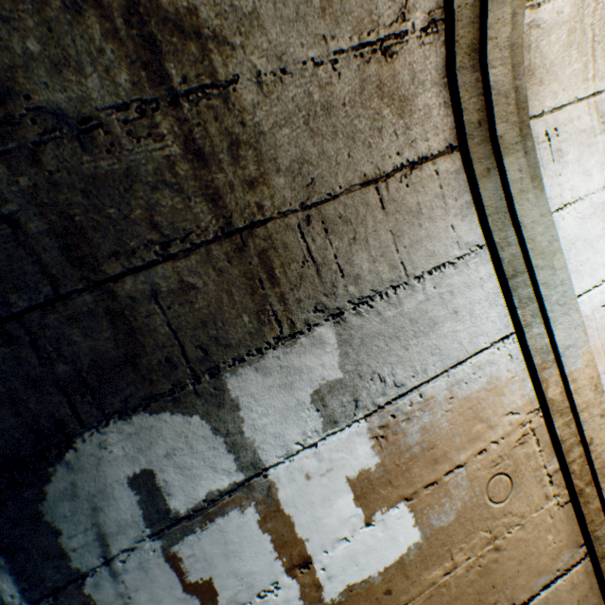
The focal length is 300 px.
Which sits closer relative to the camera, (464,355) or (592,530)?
(464,355)

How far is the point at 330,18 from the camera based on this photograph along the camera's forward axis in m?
0.75

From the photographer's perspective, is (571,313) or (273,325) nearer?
(273,325)

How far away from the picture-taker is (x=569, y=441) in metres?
1.11

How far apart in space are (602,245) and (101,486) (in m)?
1.86

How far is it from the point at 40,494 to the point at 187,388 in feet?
1.41

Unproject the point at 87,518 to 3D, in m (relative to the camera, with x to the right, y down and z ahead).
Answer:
(-0.56, 0.56, 0.79)

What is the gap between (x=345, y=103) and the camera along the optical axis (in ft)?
2.76

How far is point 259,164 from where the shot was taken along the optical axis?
81 cm

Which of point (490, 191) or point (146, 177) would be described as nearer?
point (146, 177)

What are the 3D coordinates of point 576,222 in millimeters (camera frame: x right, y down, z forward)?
(1020, -298, 1127)

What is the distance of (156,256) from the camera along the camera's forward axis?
781 millimetres

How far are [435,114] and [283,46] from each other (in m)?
0.50

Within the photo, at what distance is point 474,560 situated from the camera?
1.08 metres

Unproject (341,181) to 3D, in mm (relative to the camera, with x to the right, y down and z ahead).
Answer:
(115, -353, 886)

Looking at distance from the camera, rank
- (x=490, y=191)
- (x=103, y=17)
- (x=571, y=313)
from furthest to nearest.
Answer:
(x=571, y=313) → (x=490, y=191) → (x=103, y=17)

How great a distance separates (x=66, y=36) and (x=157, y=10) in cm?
18

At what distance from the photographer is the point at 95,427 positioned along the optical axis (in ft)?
2.56

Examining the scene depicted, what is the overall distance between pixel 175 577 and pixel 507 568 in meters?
1.16

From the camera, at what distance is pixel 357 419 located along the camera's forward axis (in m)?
0.95

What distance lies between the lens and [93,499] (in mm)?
787

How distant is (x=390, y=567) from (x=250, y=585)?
0.46 m

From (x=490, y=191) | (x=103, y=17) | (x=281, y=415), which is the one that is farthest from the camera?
(x=490, y=191)
